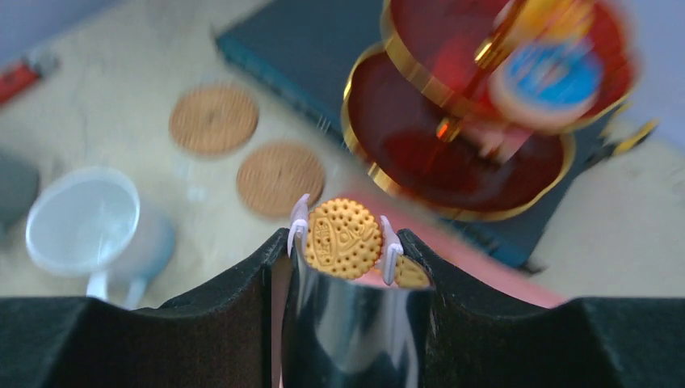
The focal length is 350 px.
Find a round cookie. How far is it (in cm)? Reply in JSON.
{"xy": [343, 246], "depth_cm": 13.4}
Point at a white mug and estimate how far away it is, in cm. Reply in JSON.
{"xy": [101, 236], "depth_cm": 32.9}
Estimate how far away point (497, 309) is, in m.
0.067
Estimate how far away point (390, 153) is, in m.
0.360
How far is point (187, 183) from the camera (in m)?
0.400
